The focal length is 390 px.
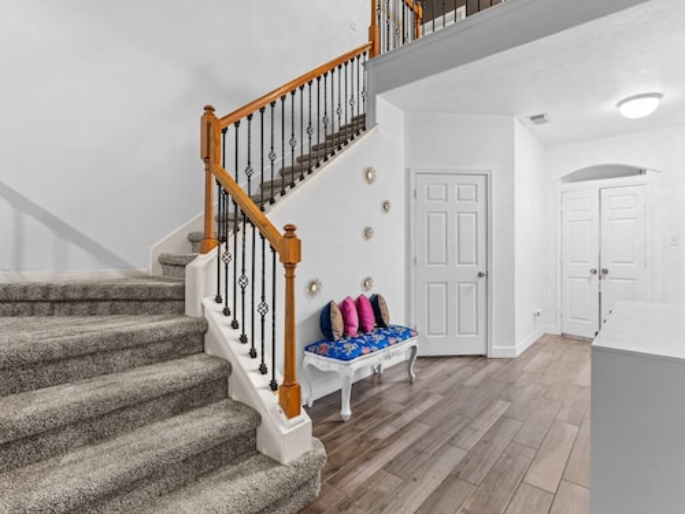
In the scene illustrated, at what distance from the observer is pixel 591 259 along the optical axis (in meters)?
5.18

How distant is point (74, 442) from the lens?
5.29ft

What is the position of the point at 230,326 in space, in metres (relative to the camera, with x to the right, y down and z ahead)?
(-0.64, 0.40, 2.26)

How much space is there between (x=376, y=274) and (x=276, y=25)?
290 centimetres

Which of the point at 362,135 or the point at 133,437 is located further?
the point at 362,135

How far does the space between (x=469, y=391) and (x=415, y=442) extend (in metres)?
1.06

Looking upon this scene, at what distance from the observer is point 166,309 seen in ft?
8.01

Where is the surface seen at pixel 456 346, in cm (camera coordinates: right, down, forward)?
(129, 100, 438)

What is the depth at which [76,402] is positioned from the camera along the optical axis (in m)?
1.61

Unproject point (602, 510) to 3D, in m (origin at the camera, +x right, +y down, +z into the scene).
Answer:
(0.86, 0.83, 1.29)

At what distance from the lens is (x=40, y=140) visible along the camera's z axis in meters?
2.81

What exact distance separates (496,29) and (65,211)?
3.62 m

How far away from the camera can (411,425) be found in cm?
270

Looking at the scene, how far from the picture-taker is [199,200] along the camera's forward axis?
3604mm

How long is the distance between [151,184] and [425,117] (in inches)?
117

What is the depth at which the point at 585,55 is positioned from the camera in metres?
2.99

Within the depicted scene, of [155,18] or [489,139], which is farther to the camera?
[489,139]

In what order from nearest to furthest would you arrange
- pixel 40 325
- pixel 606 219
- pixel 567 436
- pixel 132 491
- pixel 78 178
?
pixel 132 491, pixel 40 325, pixel 567 436, pixel 78 178, pixel 606 219

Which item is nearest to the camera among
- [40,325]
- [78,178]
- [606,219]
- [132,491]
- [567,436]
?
[132,491]

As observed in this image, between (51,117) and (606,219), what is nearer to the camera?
(51,117)

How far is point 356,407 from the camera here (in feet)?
9.93

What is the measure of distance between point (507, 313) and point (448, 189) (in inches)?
60.6

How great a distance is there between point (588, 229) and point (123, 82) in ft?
18.4
